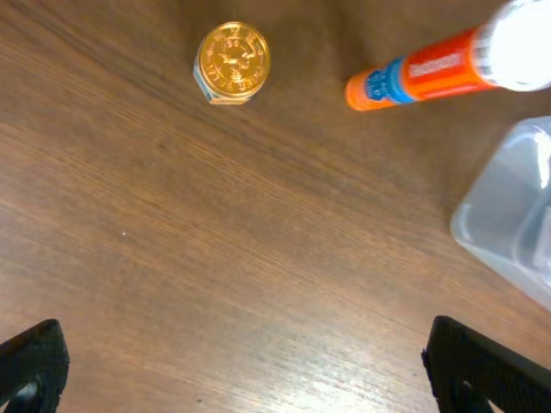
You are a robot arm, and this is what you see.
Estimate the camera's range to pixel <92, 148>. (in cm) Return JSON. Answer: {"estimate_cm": 23.7}
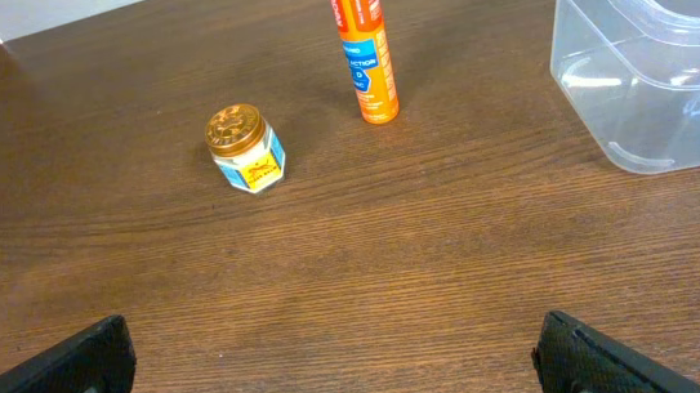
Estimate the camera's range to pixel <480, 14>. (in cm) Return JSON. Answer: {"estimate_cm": 35.8}
